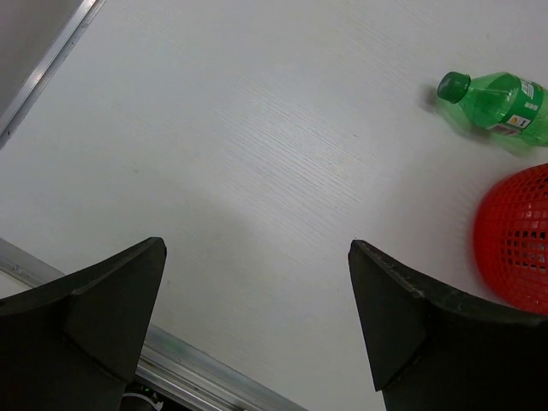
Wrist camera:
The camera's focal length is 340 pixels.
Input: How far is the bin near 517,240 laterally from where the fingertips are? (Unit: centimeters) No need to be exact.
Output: right 26
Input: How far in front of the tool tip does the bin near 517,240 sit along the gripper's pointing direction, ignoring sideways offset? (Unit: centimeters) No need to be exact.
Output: 11
